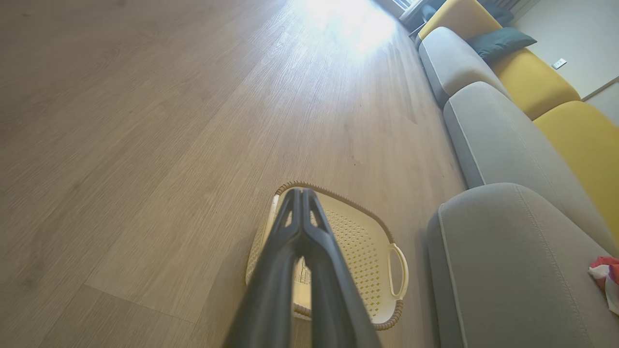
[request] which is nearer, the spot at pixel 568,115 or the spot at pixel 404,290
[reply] spot at pixel 404,290
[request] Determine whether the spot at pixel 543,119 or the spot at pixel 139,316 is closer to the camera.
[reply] spot at pixel 139,316
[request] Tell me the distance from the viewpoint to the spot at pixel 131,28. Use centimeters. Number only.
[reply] 71.4
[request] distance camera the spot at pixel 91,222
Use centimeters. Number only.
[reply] 40.8
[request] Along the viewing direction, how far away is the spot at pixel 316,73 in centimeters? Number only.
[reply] 114.3
